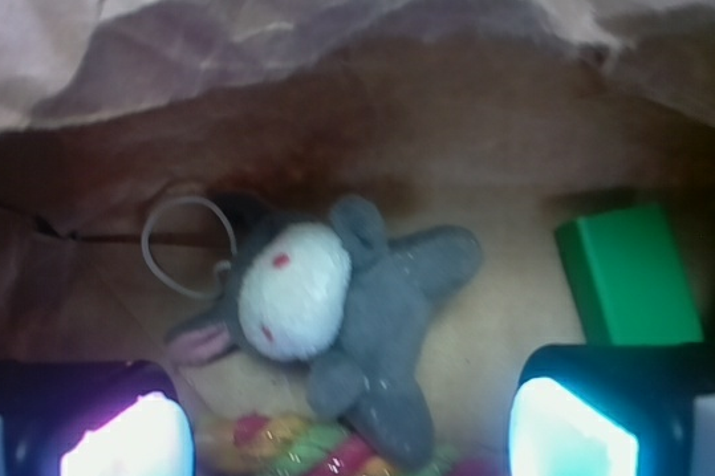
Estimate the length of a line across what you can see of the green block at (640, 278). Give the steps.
Real size ~ 3.3 cm
Edge pixels: (573, 299), (683, 266)
Size in the image = sqrt((683 - 573)**2 + (299 - 266)**2) = 115 px
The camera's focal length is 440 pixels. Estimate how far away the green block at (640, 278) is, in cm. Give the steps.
Distance = focal length * real size / size in the image = 440 * 3.3 / 115 = 12.6 cm
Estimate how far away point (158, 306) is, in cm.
13.4
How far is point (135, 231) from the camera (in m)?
0.14
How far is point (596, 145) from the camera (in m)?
0.13
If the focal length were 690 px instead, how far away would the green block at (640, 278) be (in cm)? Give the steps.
Distance = focal length * real size / size in the image = 690 * 3.3 / 115 = 19.8 cm
